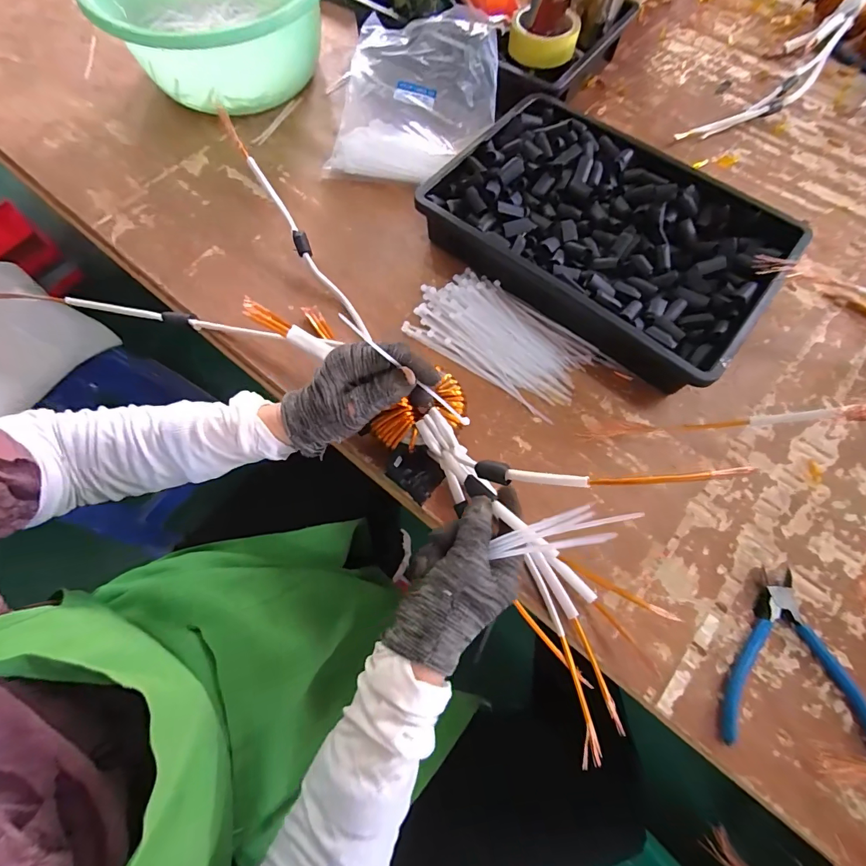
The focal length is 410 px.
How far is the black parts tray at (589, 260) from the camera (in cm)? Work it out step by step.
Opposite edges: (469, 145), (752, 328)
Real span across the line of sight ≈ 39.1 cm
Span in the image = sqrt((752 - 469)^2 + (328 - 145)^2) = 337 px
Distance = focal length * real span / span in the image = 410 * 39.1 / 337 = 47.6 cm
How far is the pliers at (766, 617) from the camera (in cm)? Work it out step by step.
Opposite edges: (762, 571), (865, 736)
Real span across the line of sight ≈ 16.6 cm
Span in the image = sqrt((865 - 762)^2 + (736 - 571)^2) = 195 px
Distance = focal length * real span / span in the image = 410 * 16.6 / 195 = 34.9 cm
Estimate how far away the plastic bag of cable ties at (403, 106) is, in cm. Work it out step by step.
Opposite edges: (413, 20), (413, 183)
Real span across the line of sight ≈ 21.8 cm
Span in the image = 183 - 20 = 163 px
Distance = focal length * real span / span in the image = 410 * 21.8 / 163 = 54.8 cm
